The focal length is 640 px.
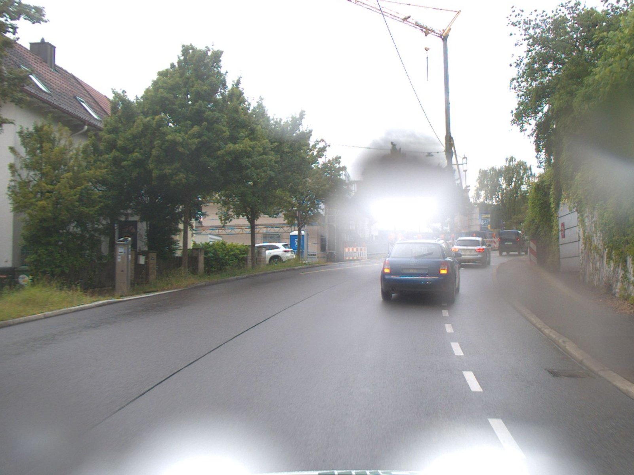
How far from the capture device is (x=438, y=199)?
5665 centimetres

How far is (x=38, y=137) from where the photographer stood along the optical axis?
67.0 ft

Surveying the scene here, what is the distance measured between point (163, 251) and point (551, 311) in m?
18.6

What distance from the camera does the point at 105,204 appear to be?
20782mm

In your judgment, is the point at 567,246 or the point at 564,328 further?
the point at 567,246

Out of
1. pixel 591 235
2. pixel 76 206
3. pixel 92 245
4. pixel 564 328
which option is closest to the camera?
pixel 564 328

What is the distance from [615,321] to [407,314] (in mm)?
3965

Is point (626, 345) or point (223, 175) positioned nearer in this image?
point (626, 345)

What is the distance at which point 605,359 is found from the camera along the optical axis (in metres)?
7.77

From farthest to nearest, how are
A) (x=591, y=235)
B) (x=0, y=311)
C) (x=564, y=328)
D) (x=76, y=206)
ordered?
(x=76, y=206), (x=591, y=235), (x=0, y=311), (x=564, y=328)

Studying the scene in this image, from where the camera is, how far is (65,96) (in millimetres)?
27794

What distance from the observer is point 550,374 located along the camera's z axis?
7.31 metres

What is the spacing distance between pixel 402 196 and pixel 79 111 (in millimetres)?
27689

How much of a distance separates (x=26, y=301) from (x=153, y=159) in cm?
767

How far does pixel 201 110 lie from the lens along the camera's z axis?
20.4m

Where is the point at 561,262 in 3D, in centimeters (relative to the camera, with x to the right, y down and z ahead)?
(890, 87, 2302)

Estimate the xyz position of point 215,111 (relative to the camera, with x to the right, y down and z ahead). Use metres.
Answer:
(-3.37, -3.99, 21.30)

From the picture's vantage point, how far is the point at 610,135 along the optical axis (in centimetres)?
1091

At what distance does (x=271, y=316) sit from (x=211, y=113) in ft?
32.3

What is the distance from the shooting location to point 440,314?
12710 millimetres

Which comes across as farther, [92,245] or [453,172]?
[453,172]

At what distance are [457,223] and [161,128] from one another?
49519 mm

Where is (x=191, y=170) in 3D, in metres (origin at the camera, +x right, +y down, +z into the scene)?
(-4.01, -2.06, 20.59)
